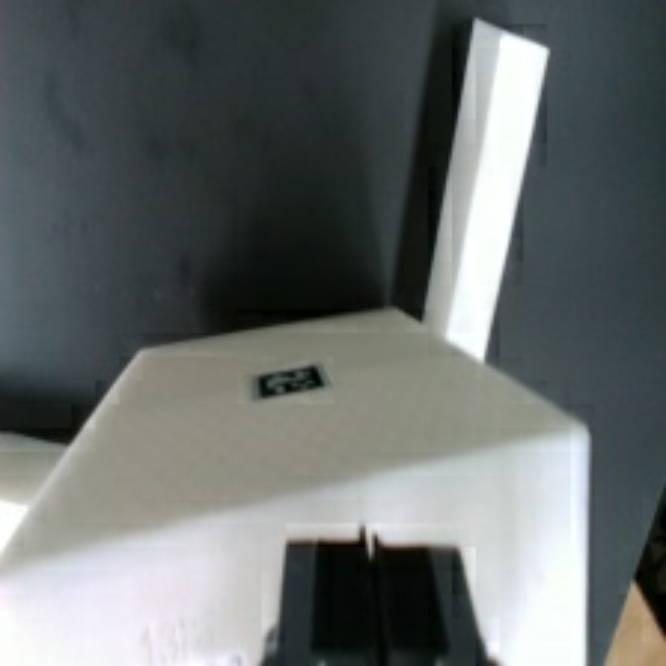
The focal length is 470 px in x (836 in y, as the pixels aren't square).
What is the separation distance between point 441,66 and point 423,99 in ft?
0.036

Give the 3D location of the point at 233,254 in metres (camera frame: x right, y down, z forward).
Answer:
(-0.050, -0.020, 0.224)

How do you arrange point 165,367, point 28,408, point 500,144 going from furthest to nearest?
point 28,408, point 500,144, point 165,367

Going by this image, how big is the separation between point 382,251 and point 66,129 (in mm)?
144

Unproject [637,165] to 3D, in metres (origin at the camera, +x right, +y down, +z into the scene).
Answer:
(0.151, -0.046, 0.237)

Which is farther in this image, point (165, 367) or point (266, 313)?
point (266, 313)

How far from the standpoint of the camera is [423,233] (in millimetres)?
232

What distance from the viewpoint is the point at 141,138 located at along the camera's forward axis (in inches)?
8.13

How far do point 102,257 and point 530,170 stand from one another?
205mm

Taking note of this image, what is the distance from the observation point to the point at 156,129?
206 mm

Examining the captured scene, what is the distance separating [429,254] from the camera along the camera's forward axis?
0.235 m

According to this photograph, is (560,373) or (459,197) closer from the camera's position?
(459,197)

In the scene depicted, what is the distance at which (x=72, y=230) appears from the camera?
0.213 m

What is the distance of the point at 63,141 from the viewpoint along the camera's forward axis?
0.203 m

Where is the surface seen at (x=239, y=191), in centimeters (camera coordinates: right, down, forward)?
(-4.6, -3.5, 21.7)

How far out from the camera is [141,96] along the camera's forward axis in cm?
20.2

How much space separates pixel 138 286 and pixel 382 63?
127 millimetres

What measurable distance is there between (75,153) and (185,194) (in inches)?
1.83

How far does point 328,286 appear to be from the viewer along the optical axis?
23.3 centimetres

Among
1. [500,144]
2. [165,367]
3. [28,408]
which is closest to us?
[165,367]

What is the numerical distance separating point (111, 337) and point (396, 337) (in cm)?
15.6

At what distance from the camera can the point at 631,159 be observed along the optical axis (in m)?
0.236

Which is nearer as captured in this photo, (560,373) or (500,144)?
(500,144)
